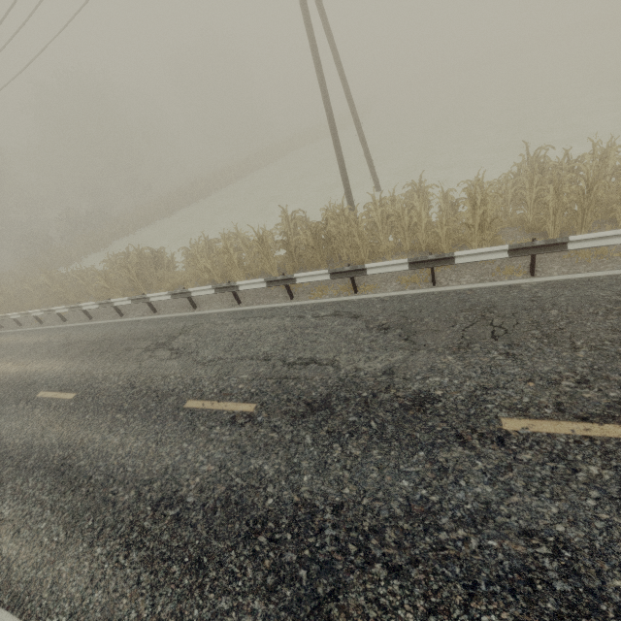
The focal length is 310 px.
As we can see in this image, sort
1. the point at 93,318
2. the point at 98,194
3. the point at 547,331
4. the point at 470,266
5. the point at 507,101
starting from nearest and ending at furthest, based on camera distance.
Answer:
the point at 547,331 → the point at 470,266 → the point at 93,318 → the point at 507,101 → the point at 98,194

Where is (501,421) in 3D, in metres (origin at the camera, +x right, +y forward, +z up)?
(2.63, 4.29, -1.53)

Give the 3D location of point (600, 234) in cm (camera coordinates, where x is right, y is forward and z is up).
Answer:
(540, 579, 142)

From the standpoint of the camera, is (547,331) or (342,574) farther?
(547,331)

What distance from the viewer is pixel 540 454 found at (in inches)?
151

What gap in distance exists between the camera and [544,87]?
26.3 meters

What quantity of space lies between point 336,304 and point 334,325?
0.97 meters

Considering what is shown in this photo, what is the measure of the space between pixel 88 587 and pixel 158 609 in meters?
1.32

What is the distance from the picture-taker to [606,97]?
18547 millimetres

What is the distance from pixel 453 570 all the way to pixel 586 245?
6.12 m

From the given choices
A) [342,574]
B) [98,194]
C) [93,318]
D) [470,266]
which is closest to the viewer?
[342,574]

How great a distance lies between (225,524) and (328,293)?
238 inches

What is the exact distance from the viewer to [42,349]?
39.2 ft

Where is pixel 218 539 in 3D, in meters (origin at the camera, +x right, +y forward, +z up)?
(-1.26, 4.27, -3.14)

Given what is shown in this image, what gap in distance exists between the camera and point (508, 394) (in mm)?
4574

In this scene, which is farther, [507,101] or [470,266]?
[507,101]

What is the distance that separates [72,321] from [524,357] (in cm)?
1697

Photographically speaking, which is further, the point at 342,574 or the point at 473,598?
the point at 342,574

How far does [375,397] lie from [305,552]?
2.40m

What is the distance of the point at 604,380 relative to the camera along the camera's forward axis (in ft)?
14.1

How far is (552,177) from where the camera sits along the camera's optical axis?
7.63 m

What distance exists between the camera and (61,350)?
11258 mm
